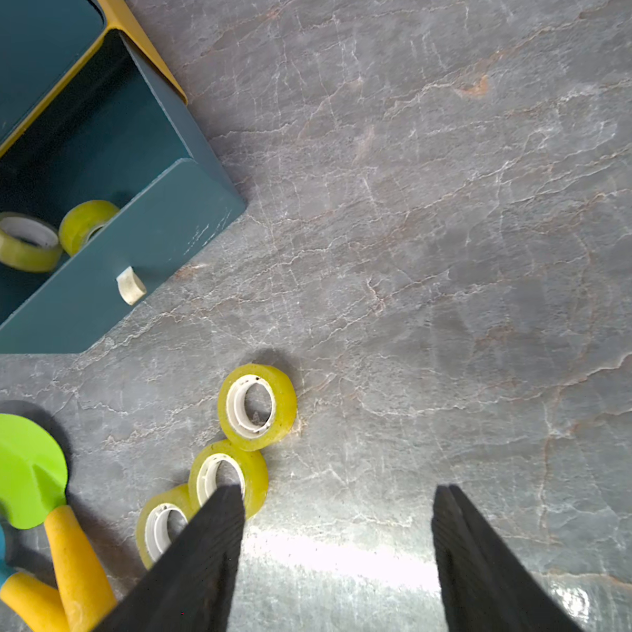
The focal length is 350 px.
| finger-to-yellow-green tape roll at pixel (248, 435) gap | 137mm. |
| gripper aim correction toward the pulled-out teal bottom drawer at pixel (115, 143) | Left: 196mm, then up: 69mm. |
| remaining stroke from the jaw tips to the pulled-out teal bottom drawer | 277mm. |
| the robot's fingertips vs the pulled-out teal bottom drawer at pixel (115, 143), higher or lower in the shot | Lower. |
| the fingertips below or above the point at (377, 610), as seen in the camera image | Above. |
